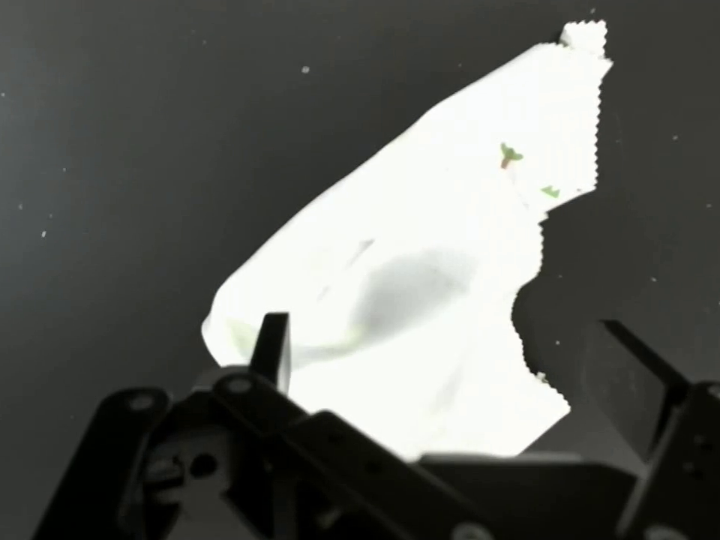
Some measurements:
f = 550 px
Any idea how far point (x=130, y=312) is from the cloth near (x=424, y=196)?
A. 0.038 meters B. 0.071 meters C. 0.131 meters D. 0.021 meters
C
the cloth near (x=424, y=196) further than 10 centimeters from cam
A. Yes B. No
A
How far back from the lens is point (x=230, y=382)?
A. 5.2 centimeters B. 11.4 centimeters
B
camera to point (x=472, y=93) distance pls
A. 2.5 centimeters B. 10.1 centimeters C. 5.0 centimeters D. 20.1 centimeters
D
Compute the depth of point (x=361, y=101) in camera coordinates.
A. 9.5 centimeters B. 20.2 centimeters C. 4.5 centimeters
B
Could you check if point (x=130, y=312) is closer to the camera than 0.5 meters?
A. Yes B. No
A
